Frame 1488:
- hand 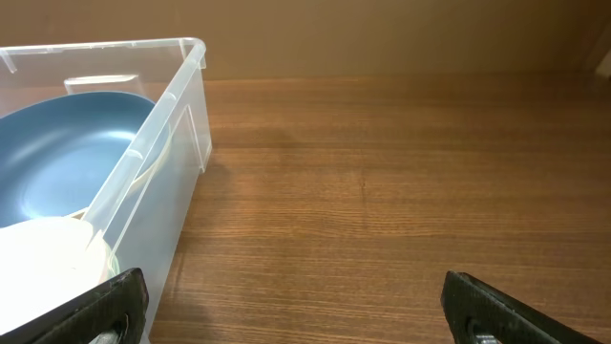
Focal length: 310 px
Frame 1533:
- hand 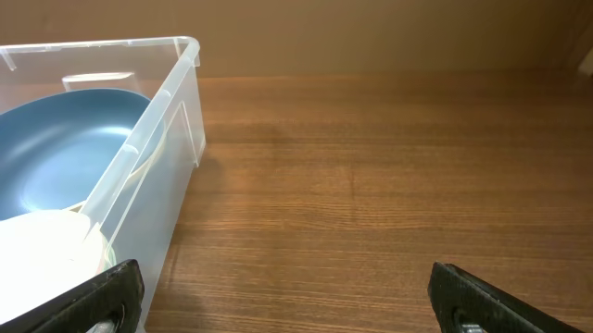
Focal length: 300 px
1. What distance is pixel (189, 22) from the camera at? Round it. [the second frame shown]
54 centimeters
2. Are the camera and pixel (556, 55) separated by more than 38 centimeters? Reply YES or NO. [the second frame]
YES
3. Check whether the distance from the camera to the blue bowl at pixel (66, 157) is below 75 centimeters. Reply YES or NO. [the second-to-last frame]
YES
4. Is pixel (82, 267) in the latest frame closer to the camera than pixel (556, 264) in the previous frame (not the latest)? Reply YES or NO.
YES
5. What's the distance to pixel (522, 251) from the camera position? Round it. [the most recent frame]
28 centimeters
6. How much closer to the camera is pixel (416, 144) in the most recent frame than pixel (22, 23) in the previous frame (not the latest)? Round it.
13 centimeters
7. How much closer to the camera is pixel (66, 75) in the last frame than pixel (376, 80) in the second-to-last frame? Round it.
21 centimeters
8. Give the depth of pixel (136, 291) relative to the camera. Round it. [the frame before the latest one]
9 centimeters
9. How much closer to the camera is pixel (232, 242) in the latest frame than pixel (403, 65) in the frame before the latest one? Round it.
29 centimeters
